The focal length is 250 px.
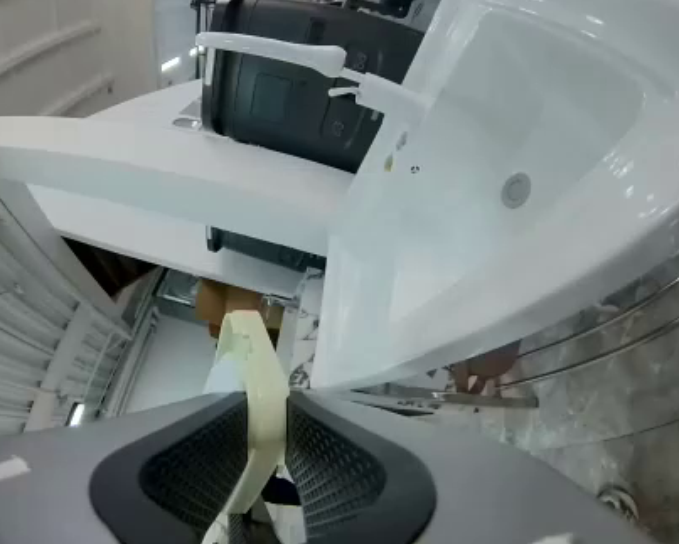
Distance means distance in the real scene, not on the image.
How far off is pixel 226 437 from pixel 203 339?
12.693ft

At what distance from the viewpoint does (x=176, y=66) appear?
3261mm

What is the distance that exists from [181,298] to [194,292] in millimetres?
155

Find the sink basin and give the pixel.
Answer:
[541,133]

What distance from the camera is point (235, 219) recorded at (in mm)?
773

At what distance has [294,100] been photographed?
743 millimetres

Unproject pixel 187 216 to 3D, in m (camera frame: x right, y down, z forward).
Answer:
(-0.509, -0.196, 0.756)

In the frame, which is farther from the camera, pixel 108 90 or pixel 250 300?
pixel 108 90

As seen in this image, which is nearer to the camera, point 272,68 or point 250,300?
point 272,68

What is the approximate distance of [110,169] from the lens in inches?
22.36

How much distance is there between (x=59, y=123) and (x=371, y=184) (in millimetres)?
1219

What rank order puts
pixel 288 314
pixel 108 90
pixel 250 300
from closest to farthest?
pixel 288 314 < pixel 250 300 < pixel 108 90

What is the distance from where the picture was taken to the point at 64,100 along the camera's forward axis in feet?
7.65

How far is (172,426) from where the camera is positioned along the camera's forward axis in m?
0.06

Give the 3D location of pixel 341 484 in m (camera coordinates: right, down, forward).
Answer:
(0.004, 0.072, 0.075)

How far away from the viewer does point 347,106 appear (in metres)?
0.77

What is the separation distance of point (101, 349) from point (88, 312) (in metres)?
0.78

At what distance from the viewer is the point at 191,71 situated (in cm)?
341.9
